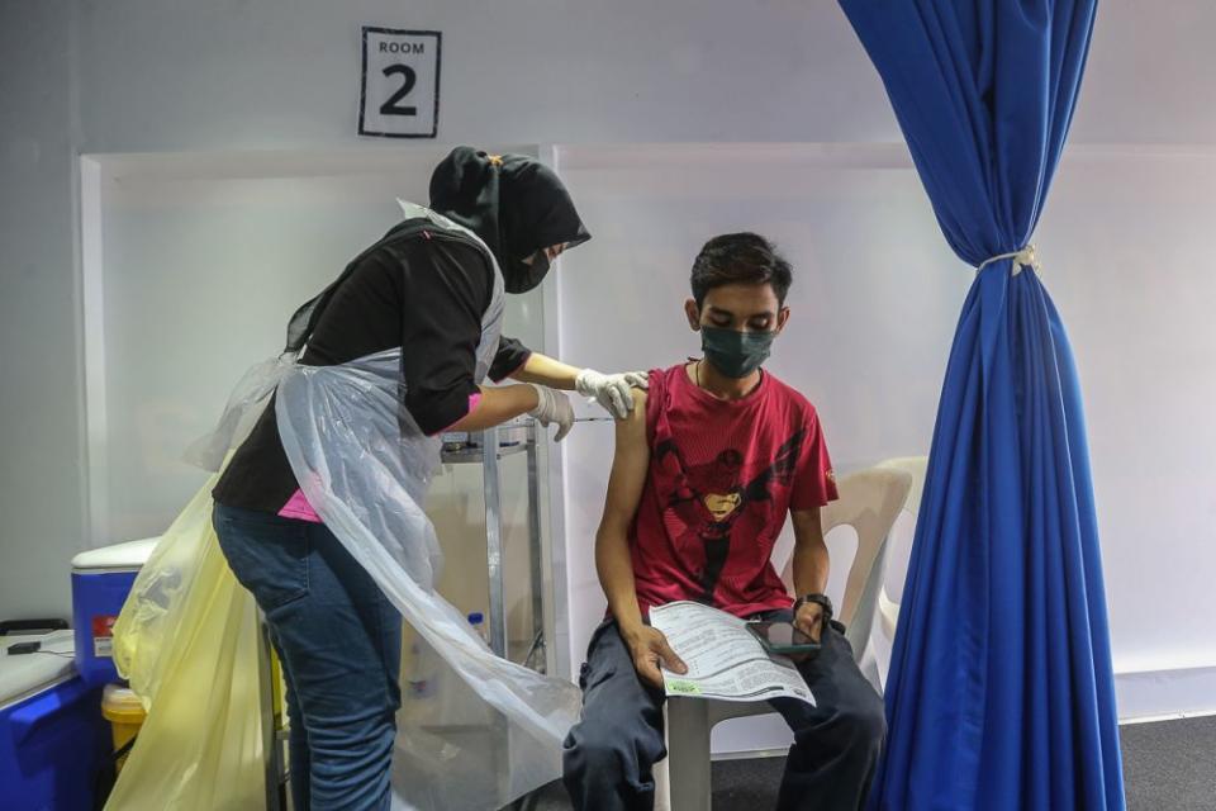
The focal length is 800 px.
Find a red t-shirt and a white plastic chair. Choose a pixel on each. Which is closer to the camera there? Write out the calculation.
Red t-shirt: pixel (723, 491), depth: about 134.6 cm
White plastic chair: pixel (898, 563), depth: about 185.0 cm
Compare the depths: 134.6 < 185.0
Closer: red t-shirt
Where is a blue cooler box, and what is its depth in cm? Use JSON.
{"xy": [103, 603], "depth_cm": 149.2}
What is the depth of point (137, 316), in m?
1.835
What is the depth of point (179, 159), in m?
1.800
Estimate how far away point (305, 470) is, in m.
1.063
